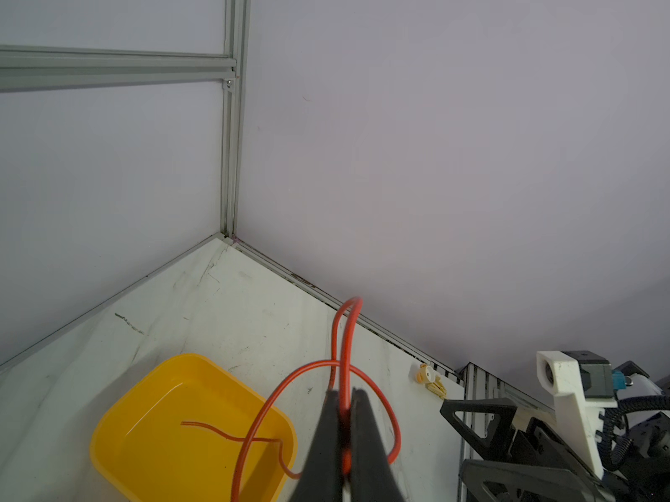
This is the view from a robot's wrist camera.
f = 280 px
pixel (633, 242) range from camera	42.8 cm
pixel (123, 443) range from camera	41.3 cm
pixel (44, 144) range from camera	38.4 cm
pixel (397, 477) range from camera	47.5 cm
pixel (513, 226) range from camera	49.6 cm
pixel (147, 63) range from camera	42.4 cm
